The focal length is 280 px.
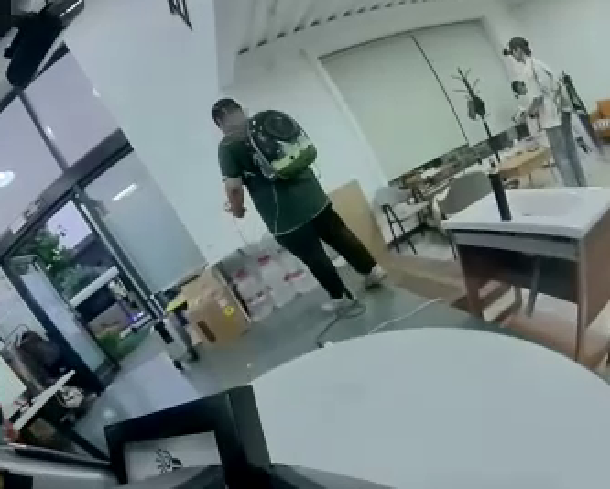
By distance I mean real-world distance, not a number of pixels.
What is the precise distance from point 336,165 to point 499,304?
2545 millimetres

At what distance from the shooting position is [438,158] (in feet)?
13.36

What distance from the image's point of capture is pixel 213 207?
3148 mm

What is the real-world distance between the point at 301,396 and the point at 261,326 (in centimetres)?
239.3

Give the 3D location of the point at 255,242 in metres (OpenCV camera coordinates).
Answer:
(-0.499, -0.028, 2.857)

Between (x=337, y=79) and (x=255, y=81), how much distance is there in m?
1.08

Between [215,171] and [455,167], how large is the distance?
3082 millimetres

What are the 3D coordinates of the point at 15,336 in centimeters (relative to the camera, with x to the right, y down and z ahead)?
(-379.3, 93.4, 231.2)

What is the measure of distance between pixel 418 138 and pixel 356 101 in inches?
38.98

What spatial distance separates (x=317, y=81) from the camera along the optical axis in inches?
135.93

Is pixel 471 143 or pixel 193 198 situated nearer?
pixel 193 198

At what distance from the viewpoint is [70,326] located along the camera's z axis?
10.409ft

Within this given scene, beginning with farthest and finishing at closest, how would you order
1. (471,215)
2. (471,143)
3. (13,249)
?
(471,143) > (13,249) > (471,215)

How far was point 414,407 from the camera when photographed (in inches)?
8.82

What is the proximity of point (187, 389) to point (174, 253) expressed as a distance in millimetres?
1888

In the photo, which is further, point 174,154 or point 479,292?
point 174,154

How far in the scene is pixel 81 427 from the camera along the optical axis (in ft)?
7.25

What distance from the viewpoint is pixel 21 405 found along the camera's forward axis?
69.8 centimetres

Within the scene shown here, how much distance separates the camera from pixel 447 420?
196 millimetres

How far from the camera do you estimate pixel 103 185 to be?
310.4 centimetres

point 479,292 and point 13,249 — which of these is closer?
point 479,292

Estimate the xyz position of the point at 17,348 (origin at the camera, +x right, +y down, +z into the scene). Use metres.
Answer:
(-3.657, 1.076, 2.205)

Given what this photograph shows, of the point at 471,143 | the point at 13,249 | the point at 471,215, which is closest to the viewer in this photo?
the point at 471,215
